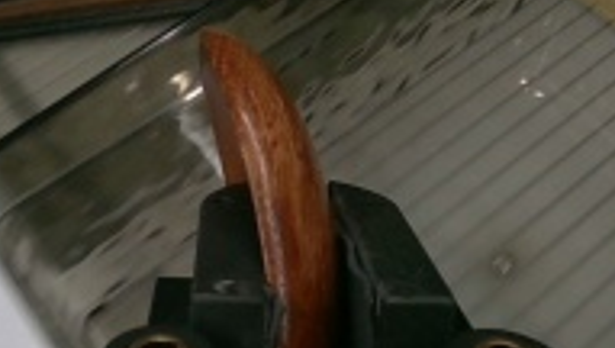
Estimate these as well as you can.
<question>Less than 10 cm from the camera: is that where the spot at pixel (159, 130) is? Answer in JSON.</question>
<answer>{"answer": false}</answer>
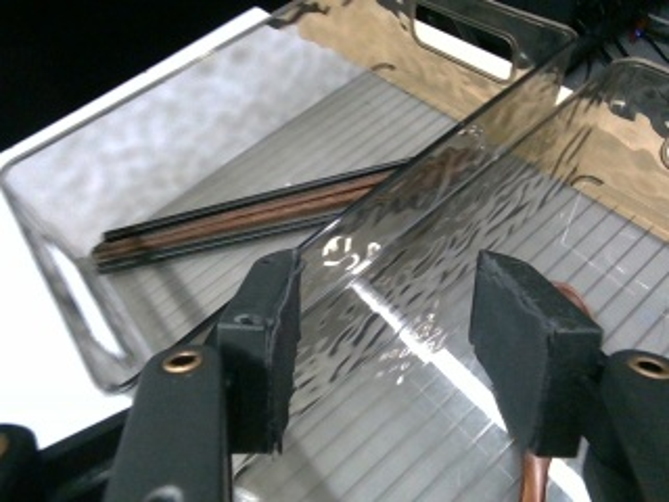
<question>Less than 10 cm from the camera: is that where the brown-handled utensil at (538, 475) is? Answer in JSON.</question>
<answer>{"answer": false}</answer>
